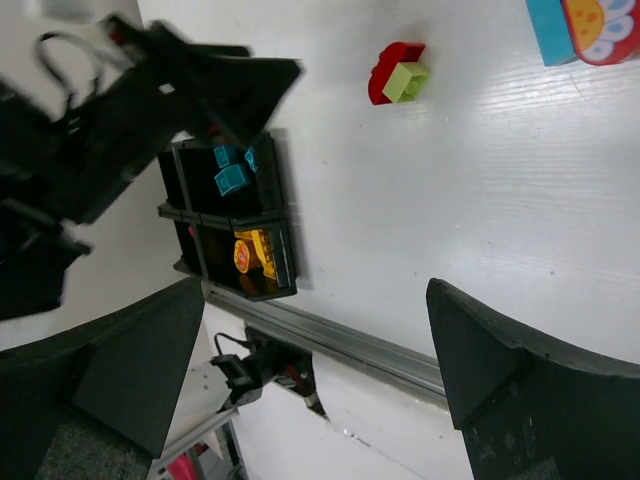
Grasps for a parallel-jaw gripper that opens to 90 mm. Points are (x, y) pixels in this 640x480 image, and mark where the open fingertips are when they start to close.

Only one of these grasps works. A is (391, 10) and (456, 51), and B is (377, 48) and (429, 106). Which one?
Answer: B

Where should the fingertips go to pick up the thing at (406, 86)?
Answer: [[374, 58], [435, 95]]

